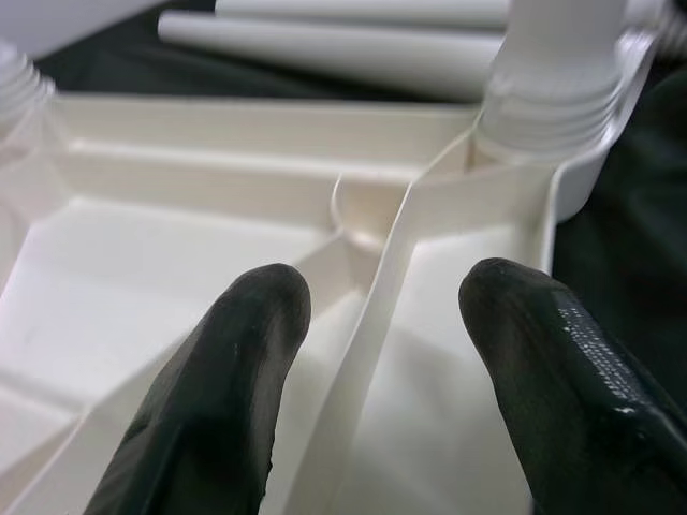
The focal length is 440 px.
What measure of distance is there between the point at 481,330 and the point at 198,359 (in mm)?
59

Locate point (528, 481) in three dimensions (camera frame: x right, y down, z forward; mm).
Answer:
(30, 37, 71)

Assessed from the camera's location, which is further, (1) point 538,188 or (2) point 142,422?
(1) point 538,188

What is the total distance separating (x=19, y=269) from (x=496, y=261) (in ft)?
0.921

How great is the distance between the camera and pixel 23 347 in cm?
21.9

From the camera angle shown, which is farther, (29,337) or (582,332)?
(29,337)

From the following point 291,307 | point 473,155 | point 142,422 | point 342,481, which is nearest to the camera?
point 142,422

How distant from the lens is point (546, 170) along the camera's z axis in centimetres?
18.7

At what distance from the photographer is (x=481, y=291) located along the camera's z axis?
0.091 meters

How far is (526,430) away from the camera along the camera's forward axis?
72 millimetres

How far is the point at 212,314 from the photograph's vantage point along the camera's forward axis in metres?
0.073

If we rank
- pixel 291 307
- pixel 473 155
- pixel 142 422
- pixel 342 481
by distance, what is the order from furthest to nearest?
pixel 473 155 > pixel 342 481 > pixel 291 307 > pixel 142 422

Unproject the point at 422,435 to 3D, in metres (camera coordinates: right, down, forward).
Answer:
(0.025, 0.061, 0.147)

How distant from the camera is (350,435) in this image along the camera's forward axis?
5.97 inches

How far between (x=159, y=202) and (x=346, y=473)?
20.4cm

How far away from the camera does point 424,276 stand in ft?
0.624

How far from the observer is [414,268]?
0.193 m

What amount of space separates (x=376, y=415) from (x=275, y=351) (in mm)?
93

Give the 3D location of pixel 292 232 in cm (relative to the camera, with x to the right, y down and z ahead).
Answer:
(-2.9, -1.3, 23.0)

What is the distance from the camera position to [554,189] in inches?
7.30

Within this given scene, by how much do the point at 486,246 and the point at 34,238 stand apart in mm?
273

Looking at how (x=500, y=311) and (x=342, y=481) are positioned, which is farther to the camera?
(x=342, y=481)

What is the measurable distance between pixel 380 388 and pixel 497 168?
0.351 feet
